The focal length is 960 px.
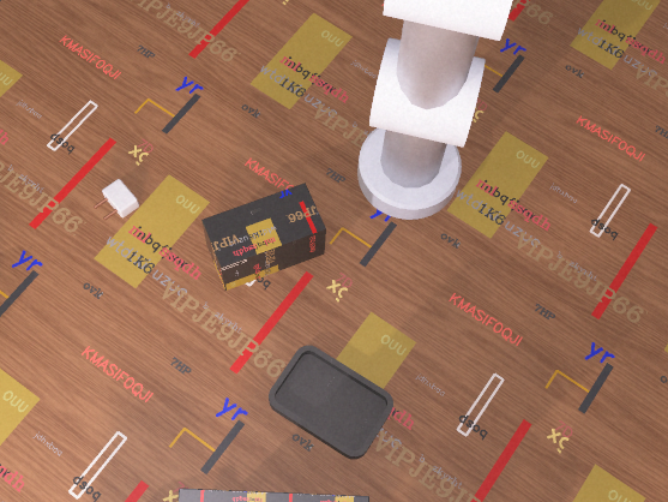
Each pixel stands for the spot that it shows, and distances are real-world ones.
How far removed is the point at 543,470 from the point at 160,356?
433 millimetres

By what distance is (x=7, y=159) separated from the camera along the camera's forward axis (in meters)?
1.15

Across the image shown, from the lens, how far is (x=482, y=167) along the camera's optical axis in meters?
1.17

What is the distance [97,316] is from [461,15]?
21.18 inches

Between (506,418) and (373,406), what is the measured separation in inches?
5.74

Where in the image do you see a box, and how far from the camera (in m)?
[265, 235], 1.044 m

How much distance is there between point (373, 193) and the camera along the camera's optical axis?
111.4 cm

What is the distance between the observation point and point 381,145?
113.5cm

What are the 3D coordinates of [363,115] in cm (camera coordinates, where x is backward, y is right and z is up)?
(-119.1, 3.7, 16.6)

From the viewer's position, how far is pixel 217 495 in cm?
79.6

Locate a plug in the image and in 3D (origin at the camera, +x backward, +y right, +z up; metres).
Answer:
(119,199), at (-1.111, -0.247, 0.059)

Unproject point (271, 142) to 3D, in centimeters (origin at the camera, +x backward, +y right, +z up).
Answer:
(-117.2, -7.6, 13.2)

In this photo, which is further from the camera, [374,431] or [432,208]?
[432,208]

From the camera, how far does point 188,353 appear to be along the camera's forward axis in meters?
1.06

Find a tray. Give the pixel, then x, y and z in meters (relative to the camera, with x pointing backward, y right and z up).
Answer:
(331, 401), at (-1.044, -0.003, -0.163)

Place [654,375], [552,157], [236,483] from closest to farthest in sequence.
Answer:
[236,483] → [654,375] → [552,157]

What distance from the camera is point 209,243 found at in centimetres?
106.5

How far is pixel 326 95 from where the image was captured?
1.20 metres

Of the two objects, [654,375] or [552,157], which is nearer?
[654,375]

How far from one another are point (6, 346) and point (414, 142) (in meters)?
0.50
